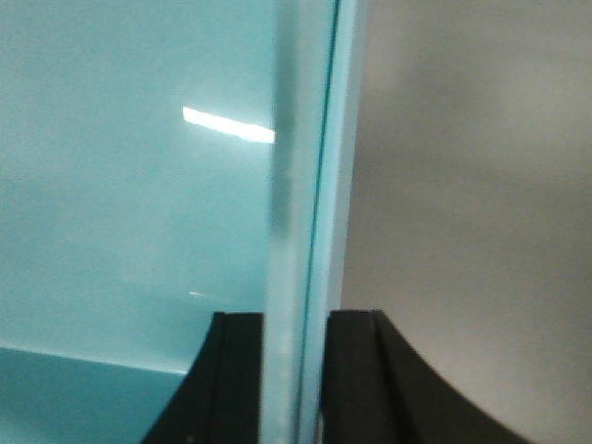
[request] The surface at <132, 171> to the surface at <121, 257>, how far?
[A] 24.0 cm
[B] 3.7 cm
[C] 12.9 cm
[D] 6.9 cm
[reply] B
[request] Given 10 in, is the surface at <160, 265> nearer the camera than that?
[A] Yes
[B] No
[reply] A
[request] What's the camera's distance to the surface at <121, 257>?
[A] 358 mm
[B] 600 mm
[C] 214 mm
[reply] C
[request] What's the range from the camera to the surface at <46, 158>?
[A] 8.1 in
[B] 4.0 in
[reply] A
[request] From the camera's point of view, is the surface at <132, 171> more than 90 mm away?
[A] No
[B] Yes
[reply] B
